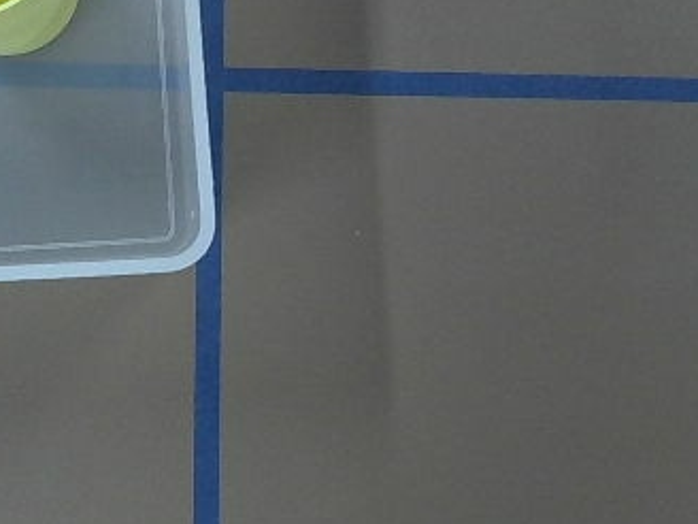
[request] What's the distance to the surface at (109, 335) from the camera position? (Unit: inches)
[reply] around 15.1 inches
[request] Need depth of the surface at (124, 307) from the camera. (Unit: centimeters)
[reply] around 38.4 centimeters
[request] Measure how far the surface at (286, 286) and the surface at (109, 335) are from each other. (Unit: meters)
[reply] around 0.072 meters
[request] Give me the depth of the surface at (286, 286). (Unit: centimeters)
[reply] around 39.3 centimeters
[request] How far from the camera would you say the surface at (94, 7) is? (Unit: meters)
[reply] around 0.389 meters
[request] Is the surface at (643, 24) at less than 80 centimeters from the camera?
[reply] yes
